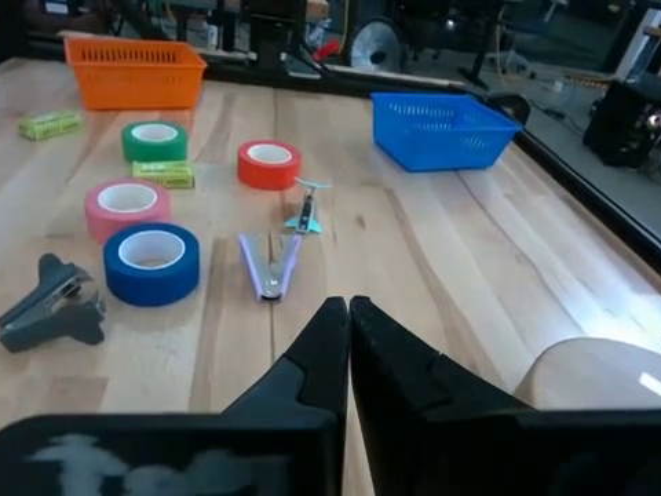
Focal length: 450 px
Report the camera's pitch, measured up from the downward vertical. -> ~55 degrees
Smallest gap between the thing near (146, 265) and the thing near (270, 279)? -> ~0.031 m
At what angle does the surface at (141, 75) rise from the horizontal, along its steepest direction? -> ~84 degrees
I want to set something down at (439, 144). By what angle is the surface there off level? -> ~90 degrees
